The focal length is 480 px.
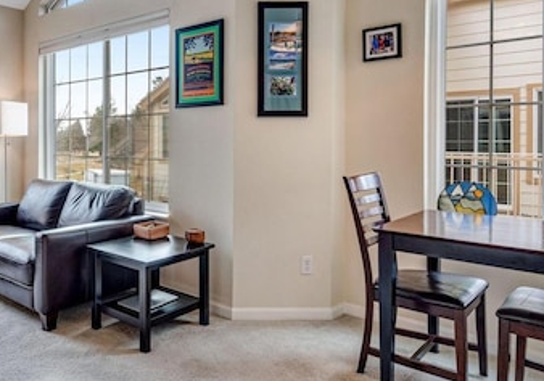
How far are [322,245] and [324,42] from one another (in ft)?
4.28

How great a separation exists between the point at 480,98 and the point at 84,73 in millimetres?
3325

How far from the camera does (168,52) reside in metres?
3.65

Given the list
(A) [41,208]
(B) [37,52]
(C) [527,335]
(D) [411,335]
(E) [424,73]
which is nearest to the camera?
(C) [527,335]

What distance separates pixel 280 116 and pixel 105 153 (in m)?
1.92

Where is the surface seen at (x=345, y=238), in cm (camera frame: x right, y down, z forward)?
(47, 32, 336)

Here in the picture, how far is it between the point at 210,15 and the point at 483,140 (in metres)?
1.87

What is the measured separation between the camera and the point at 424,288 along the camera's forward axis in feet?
7.58

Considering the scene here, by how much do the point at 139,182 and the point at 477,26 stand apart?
270cm

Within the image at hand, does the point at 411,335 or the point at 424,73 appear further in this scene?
the point at 424,73

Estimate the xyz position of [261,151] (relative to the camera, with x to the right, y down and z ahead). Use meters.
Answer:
(-0.08, -0.26, 3.14)

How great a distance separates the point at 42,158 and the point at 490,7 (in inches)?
160

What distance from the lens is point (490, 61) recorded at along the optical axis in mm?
2910

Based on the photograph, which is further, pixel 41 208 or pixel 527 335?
pixel 41 208

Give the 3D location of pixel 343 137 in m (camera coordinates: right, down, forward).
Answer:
(0.46, -0.36, 3.29)

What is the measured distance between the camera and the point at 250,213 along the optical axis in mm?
3159

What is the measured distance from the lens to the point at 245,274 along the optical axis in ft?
10.4

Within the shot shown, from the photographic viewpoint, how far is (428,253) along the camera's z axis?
2.17m

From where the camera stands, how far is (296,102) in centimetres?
312

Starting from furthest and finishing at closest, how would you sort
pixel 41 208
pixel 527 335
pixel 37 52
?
pixel 37 52, pixel 41 208, pixel 527 335

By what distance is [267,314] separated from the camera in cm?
318

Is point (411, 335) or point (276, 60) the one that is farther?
point (276, 60)

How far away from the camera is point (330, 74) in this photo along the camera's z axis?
10.3 ft
